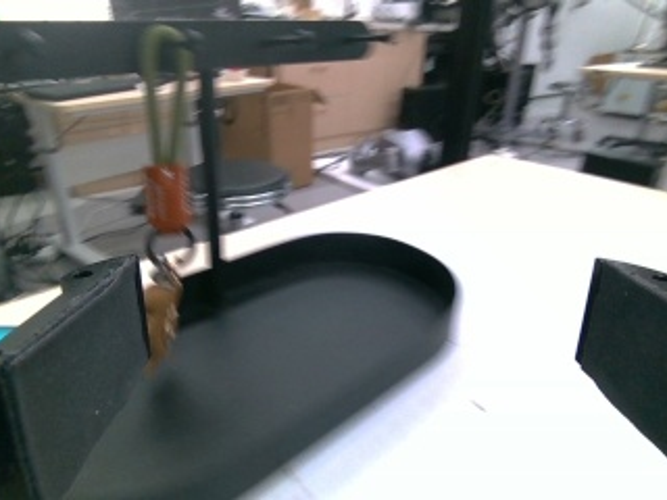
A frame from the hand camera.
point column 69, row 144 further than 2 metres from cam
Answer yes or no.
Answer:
no
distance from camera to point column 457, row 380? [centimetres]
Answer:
28.1 centimetres
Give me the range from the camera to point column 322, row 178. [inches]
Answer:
109.4 inches
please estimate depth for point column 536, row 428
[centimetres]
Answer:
25.0 centimetres
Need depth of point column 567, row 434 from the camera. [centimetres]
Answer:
24.6 centimetres
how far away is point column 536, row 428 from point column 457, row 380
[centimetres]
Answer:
5.0 centimetres
